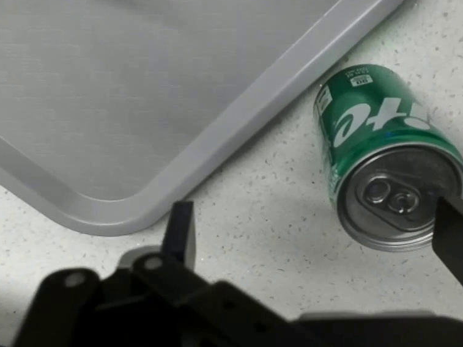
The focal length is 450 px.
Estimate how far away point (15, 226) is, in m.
0.334
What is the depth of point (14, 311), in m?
0.379
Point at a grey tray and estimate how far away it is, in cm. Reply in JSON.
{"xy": [95, 91], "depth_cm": 27.6}
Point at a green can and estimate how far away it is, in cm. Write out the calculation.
Pixel: (394, 161)
Endpoints: (330, 198), (430, 121)
Size in pixels = sqrt((430 - 330)^2 + (198 - 121)^2) = 126 px
True size: about 5.1 cm
Depth = focal length * true size / size in pixels = 450 * 5.1 / 126 = 18.2 cm
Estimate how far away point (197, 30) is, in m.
0.255
